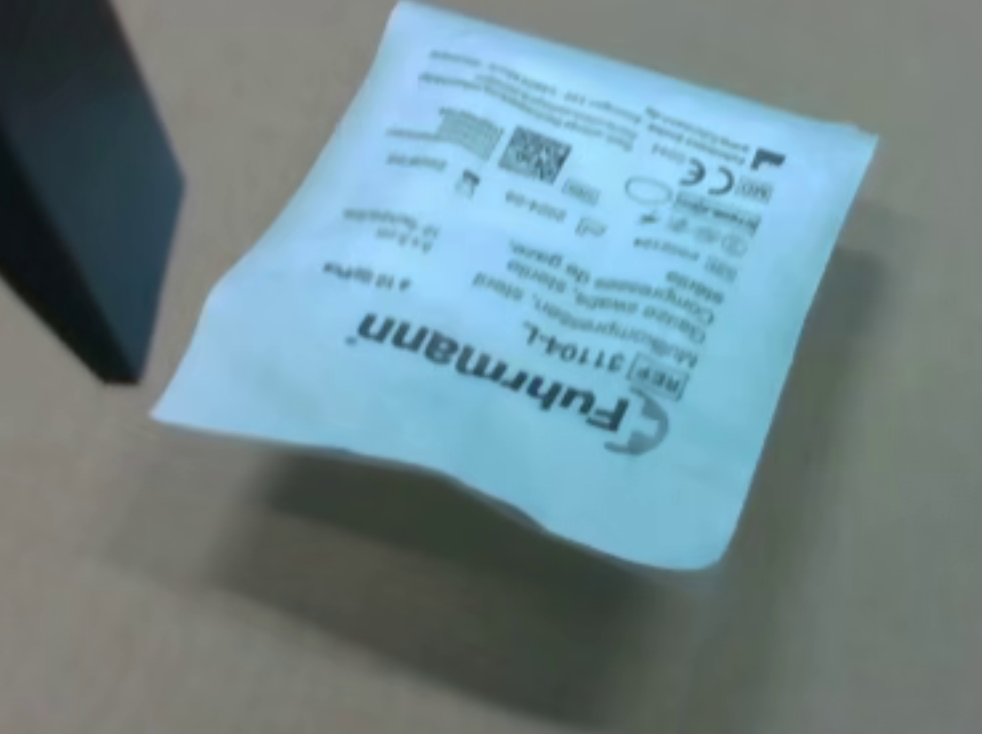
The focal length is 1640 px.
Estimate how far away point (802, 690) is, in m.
0.215
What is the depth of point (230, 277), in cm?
21.1
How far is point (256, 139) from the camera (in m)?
0.256
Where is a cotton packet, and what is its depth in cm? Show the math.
Position in the image: (536, 277)
Endpoints: (285, 208), (790, 359)
Size in the image = √((790 − 285)² + (359 − 208)²) = 527 px
Actual size ≈ 7.0 cm
Distance = focal length × actual size ÷ size in the image = 1640 × 7.0 ÷ 527 = 21.8 cm
